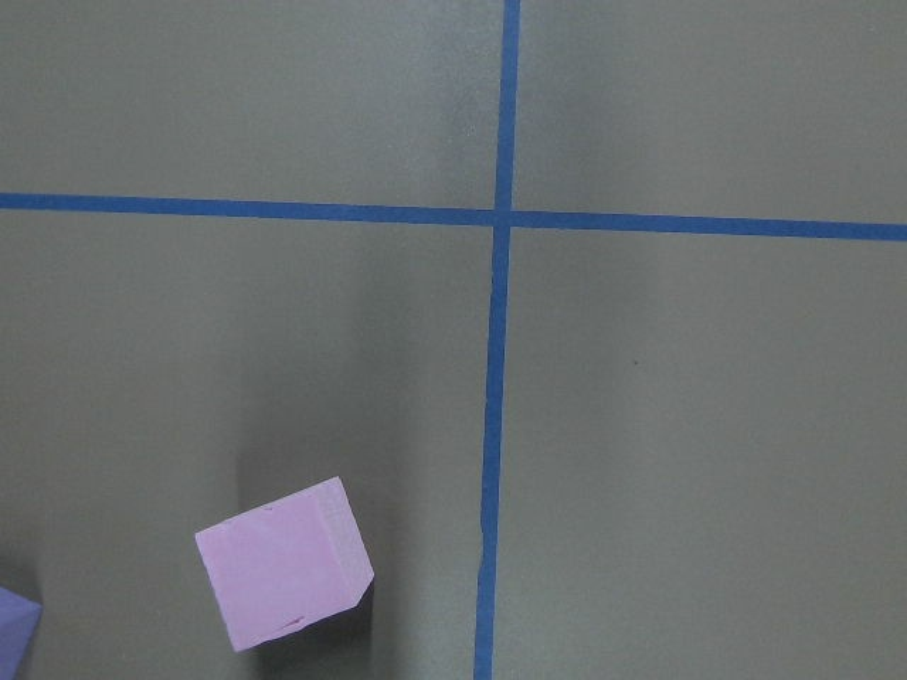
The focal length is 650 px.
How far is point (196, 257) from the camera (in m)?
0.395
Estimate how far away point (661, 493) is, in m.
0.374
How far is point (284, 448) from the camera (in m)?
0.382
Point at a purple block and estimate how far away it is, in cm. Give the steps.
Position in the image: (288, 565)
Opposite edges: (264, 506), (309, 623)
Size in pixels = √((309 − 264)² + (623 − 506)²) = 125 px
Actual size ≈ 6.0 cm
Depth = focal length × actual size / size in pixels = 650 × 6.0 / 125 = 31.2 cm
